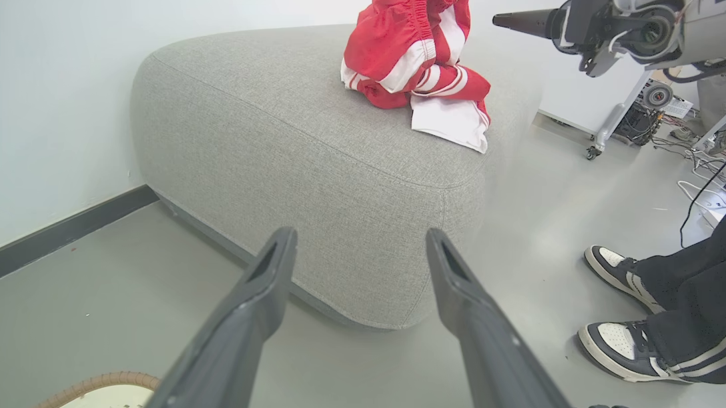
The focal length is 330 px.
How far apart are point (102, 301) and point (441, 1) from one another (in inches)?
25.40

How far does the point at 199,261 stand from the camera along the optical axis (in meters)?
0.58

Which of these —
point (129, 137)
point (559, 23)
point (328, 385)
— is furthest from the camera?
point (129, 137)

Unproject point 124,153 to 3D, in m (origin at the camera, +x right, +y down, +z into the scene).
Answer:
(-0.436, -0.093, 0.575)

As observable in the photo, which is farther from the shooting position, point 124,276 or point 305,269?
point 124,276

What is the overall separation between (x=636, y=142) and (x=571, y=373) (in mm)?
1833

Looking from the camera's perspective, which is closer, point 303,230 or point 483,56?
point 303,230

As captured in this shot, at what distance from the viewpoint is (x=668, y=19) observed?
0.24m

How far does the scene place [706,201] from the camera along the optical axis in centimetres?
141.4

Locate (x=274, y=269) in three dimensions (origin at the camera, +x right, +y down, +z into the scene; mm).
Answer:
(-24, 18, 88)

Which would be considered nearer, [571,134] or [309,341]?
[309,341]

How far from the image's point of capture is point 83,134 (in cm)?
50.2

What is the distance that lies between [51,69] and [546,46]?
1.68 meters

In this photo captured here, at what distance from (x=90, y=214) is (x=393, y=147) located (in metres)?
0.57

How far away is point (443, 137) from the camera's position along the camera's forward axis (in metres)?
0.41

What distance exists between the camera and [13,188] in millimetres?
444

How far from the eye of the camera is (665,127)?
2.33m

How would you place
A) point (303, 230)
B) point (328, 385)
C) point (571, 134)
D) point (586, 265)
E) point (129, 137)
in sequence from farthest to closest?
point (571, 134) > point (586, 265) > point (129, 137) > point (328, 385) > point (303, 230)

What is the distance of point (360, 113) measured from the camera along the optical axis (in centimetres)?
40.5

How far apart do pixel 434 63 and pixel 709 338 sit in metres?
0.69

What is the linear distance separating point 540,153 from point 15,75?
158.4cm

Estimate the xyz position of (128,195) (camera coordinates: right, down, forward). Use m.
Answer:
(-0.459, -0.017, 0.612)

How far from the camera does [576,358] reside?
0.60m
